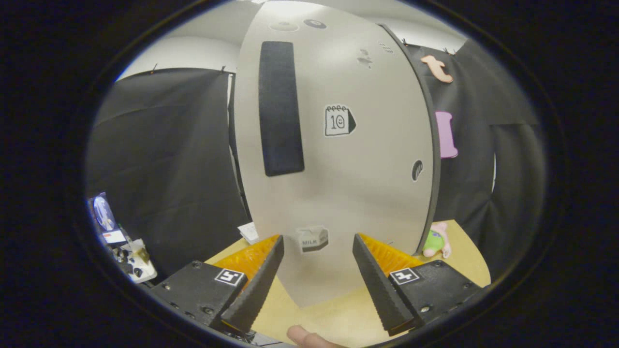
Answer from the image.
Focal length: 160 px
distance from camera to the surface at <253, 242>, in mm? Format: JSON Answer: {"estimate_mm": 536}
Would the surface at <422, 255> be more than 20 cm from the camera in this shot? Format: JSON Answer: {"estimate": true}
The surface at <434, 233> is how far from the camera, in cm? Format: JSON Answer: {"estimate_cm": 42.3}
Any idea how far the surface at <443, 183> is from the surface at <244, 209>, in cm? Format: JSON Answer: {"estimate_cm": 135.0}
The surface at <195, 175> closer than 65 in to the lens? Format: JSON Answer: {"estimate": true}
